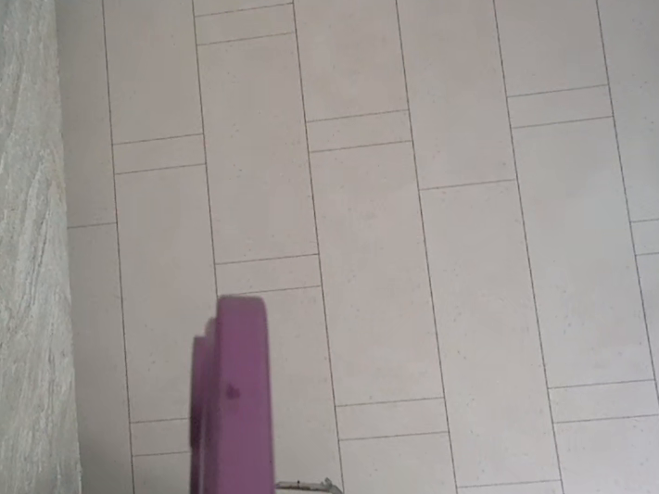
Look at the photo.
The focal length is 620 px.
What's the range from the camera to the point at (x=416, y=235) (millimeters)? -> 798 millimetres
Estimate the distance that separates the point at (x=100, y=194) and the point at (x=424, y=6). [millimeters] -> 473 millimetres
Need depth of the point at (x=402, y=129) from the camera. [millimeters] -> 807 millimetres
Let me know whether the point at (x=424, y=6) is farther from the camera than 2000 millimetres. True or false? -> false
